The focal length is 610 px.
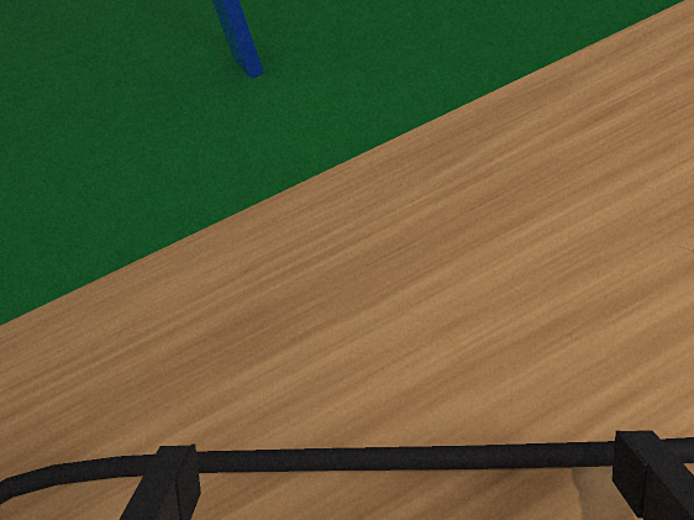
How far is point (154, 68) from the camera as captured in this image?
7.325 ft

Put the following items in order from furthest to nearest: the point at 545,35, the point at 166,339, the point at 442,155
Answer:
the point at 545,35
the point at 442,155
the point at 166,339

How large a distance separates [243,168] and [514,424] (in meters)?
1.533

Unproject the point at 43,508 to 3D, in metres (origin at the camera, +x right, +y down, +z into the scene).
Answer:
(-0.096, 0.079, 0.194)

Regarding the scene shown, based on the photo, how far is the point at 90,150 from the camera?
1.910m

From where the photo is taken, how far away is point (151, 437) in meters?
0.204

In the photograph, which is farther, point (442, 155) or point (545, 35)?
point (545, 35)

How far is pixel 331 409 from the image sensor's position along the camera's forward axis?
0.196 meters

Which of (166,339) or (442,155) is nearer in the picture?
(166,339)

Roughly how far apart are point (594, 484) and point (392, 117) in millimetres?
1564

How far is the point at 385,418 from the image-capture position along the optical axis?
0.189 m

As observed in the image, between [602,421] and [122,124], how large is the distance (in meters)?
2.037

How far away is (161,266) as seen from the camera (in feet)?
0.870

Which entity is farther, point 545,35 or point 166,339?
point 545,35

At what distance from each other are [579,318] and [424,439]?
0.215ft

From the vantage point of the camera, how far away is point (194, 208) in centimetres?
157.1

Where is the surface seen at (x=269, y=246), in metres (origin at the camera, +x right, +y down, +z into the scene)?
(-0.033, -0.006, 0.258)

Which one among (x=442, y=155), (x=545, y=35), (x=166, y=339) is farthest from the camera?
(x=545, y=35)

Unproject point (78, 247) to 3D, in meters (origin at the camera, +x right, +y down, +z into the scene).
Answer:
(-0.685, -0.031, 1.563)

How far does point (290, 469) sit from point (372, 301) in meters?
0.069

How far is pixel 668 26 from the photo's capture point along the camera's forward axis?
30.8cm

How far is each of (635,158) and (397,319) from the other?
0.120m

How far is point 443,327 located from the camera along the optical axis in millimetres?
209
